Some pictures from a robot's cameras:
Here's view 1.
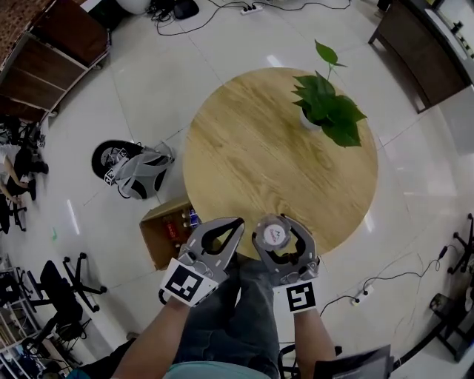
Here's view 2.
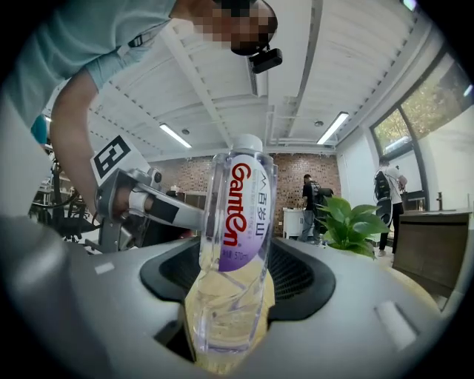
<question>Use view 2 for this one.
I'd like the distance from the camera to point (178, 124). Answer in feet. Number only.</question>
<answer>8.9</answer>
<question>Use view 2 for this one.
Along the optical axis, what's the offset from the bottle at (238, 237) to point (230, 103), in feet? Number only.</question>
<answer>6.6</answer>
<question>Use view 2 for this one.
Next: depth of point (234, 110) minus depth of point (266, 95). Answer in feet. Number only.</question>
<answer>1.5</answer>
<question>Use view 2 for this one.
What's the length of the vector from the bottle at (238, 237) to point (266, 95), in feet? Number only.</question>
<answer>8.4</answer>
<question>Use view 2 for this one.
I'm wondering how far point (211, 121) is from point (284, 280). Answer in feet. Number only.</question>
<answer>10.4</answer>
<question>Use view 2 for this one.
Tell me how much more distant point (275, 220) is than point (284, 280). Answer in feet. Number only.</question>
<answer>9.6</answer>
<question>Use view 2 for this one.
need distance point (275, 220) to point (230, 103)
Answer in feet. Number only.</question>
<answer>10.3</answer>
